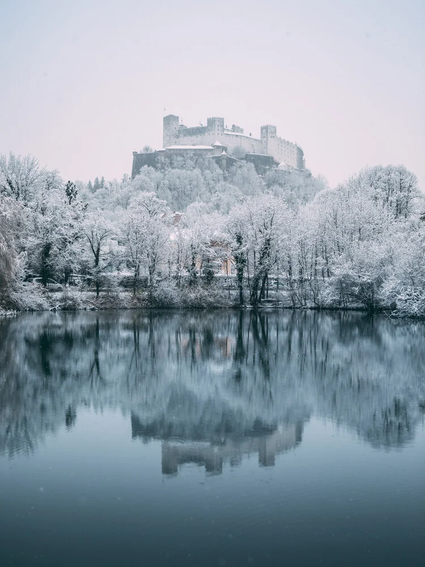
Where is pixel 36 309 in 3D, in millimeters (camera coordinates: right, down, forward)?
(-11579, 1697, 33625)

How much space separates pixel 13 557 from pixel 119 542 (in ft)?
3.27

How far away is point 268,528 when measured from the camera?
5430 mm

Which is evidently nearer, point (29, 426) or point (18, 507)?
point (18, 507)

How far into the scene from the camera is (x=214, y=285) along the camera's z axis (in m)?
39.3

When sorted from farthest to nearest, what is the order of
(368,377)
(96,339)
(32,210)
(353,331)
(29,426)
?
1. (32,210)
2. (353,331)
3. (96,339)
4. (368,377)
5. (29,426)

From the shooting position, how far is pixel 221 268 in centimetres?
4275

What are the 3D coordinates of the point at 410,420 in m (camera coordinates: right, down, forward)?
(3.65, 2.52, 9.42)

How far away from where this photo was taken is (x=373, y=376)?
13.4 m

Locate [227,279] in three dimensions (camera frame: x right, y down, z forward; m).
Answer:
(1.19, -0.29, 40.38)

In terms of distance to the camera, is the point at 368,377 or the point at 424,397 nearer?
the point at 424,397

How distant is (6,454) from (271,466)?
3.84 m

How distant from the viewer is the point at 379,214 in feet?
130

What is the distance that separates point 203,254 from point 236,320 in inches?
493

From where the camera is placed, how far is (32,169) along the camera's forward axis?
42.2 m

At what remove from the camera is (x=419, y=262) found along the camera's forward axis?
102ft

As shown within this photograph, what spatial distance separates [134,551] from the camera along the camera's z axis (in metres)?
4.95

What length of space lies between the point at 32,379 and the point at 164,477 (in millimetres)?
6702

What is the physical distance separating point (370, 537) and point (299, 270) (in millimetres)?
35274

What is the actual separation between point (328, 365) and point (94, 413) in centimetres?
747

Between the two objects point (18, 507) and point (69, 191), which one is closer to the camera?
point (18, 507)

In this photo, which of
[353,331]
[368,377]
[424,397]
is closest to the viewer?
[424,397]

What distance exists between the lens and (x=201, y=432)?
27.8 feet
